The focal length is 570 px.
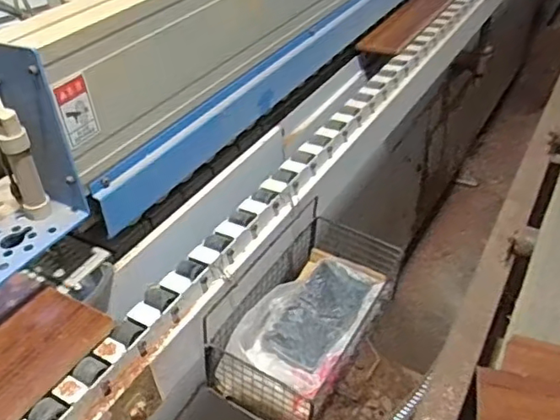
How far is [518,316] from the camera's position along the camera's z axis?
82.9cm

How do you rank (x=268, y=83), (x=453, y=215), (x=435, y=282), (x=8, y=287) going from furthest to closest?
(x=453, y=215) → (x=435, y=282) → (x=268, y=83) → (x=8, y=287)

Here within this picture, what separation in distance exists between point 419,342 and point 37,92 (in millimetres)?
1411

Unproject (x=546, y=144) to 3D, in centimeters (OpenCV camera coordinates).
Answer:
(62.1, -15.3, 137.2)

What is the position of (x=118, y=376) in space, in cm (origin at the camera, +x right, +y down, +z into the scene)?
(-14.9, 15.3, 51.2)

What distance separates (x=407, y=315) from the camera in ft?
5.577

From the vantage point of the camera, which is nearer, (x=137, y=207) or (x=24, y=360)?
(x=24, y=360)

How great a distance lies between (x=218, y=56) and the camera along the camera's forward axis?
75.7cm

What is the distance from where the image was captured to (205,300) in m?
0.601

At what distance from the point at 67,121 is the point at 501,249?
2.688ft

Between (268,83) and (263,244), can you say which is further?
(268,83)

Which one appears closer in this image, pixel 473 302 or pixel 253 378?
pixel 253 378

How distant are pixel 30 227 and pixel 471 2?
1131 mm

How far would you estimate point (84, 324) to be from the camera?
524mm

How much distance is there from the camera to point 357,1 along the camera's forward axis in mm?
1044

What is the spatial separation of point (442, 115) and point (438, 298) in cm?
57.3

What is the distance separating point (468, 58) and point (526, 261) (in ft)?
3.030

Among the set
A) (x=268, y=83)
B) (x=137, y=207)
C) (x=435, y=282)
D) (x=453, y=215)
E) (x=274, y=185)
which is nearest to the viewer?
(x=137, y=207)

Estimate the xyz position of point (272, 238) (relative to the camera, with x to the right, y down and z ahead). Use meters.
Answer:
(-0.010, 0.035, 0.703)

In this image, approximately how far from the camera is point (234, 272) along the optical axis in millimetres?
640

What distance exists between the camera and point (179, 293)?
572mm

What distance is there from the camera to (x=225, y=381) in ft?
2.107

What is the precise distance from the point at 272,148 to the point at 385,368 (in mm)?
952
